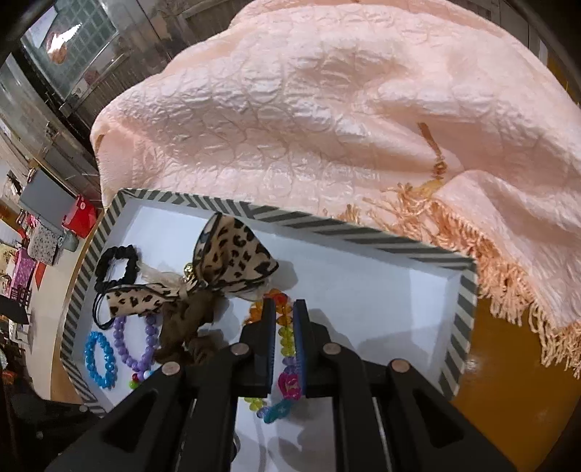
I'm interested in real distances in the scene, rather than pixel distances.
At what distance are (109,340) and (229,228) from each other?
0.640ft

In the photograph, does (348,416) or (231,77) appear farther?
(231,77)

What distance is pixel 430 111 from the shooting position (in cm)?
10.2

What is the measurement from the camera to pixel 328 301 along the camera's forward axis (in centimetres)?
13.7

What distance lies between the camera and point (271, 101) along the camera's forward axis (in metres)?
0.122

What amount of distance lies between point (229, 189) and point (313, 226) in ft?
0.362

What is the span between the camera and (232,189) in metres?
0.207

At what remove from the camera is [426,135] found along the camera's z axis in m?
0.125

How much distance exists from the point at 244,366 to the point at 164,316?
0.331 feet

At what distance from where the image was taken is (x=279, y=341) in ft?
0.421

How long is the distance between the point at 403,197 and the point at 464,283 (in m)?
0.084

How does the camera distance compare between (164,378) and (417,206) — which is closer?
(164,378)

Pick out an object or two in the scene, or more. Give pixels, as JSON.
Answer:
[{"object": "crystal bead bracelet", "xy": [287, 340]}, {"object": "orange bench", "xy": [508, 399]}]

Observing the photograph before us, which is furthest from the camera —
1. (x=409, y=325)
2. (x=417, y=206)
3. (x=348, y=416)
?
(x=417, y=206)

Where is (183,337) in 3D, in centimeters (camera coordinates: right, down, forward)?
(-6.2, 5.7, 12.5)

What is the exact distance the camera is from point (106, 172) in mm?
194

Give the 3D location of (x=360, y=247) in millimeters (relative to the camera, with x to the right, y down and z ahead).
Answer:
(49, -1, 131)

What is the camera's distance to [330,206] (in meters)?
0.172
